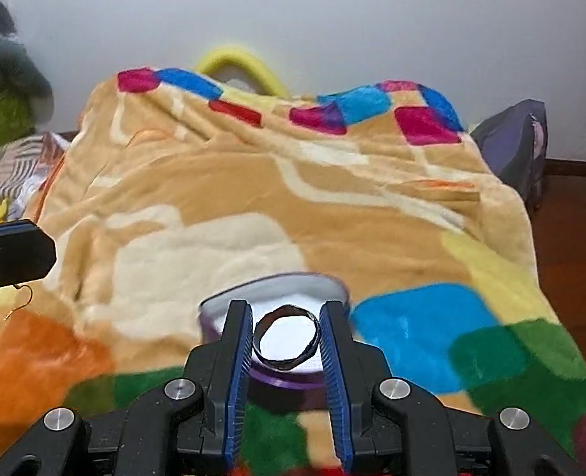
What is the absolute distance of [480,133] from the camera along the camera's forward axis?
1.325 metres

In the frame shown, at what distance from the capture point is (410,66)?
1329 millimetres

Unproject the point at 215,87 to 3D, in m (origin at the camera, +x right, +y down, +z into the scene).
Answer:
(-0.168, -0.326, 0.803)

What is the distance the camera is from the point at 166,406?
7.1 cm

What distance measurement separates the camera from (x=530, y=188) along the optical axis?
4.025 ft

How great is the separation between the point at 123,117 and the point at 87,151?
93mm

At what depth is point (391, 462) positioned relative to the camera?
6.7 cm

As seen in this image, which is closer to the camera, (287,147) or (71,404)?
(71,404)

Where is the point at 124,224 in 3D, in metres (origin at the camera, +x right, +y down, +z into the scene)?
(-0.174, -0.013, 0.385)

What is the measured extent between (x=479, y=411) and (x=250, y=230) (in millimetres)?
250

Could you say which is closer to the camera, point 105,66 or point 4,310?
point 4,310

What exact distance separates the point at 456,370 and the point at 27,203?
749mm

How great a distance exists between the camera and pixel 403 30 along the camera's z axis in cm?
124.7

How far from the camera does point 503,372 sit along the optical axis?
8.83 inches

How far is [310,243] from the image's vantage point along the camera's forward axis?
35.2 cm

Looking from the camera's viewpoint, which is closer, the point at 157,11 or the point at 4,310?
the point at 4,310

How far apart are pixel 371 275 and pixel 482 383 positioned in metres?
0.127
